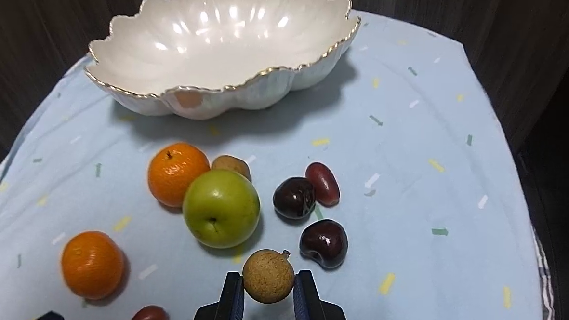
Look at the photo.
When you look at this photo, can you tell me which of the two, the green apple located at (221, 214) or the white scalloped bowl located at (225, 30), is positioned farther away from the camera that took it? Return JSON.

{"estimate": "white scalloped bowl"}

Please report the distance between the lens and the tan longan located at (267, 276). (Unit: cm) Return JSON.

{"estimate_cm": 11}

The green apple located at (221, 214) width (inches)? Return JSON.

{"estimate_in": 2}

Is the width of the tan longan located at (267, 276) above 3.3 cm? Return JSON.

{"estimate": false}

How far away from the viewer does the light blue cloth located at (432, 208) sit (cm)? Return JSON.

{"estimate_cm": 19}

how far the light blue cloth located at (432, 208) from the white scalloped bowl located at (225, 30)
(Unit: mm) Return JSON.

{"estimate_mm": 327}

